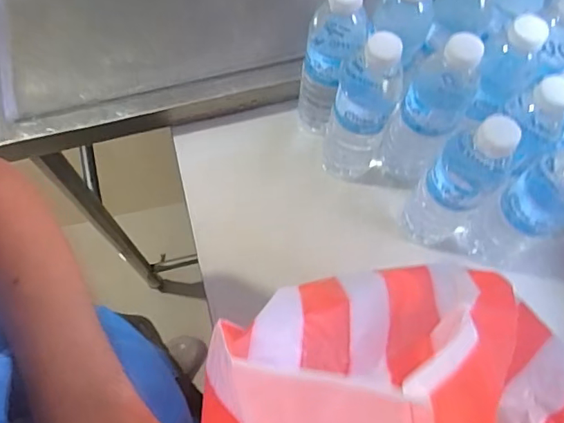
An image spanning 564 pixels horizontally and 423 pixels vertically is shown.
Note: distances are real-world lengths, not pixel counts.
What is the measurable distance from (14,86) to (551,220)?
624 mm

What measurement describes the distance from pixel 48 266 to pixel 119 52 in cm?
41.1

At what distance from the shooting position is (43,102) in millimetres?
606

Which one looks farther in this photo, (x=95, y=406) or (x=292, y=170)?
(x=292, y=170)

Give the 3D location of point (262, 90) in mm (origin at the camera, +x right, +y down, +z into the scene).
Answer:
(-25, -151, 624)

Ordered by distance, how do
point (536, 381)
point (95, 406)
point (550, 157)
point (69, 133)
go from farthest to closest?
point (69, 133) → point (550, 157) → point (536, 381) → point (95, 406)

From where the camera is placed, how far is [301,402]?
0.15 meters

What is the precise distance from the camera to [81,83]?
619 millimetres

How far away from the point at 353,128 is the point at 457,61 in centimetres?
11.6

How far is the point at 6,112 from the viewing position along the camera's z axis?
59.2cm

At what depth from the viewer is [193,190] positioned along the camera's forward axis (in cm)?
62.9

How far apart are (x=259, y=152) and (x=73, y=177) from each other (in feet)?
0.99

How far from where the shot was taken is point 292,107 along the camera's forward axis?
65.4cm

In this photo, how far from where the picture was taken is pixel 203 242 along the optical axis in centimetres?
61.3

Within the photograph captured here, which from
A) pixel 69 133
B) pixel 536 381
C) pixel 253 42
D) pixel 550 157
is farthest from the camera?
pixel 253 42

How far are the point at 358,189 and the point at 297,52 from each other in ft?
0.62

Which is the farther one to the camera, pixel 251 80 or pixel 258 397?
pixel 251 80

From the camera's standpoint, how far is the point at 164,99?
602mm

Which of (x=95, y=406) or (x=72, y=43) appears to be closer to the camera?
(x=95, y=406)

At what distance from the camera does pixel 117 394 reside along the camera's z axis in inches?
9.81

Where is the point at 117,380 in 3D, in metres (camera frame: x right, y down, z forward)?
(-0.085, 0.088, 0.254)

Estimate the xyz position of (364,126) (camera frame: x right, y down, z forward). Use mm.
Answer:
(82, -85, 503)

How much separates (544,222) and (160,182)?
1515mm
